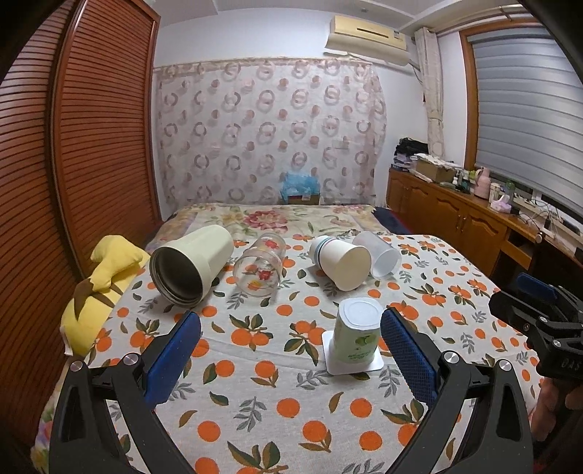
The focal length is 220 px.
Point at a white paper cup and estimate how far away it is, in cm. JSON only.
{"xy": [342, 261], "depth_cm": 30.1}
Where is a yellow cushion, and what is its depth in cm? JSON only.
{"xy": [109, 294], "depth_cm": 41.4}
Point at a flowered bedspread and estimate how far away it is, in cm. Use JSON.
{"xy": [277, 218], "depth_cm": 135.6}
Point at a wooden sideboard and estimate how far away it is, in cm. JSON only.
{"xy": [459, 215], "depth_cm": 126.7}
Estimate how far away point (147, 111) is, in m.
0.908
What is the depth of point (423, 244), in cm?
47.0
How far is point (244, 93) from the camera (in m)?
1.724
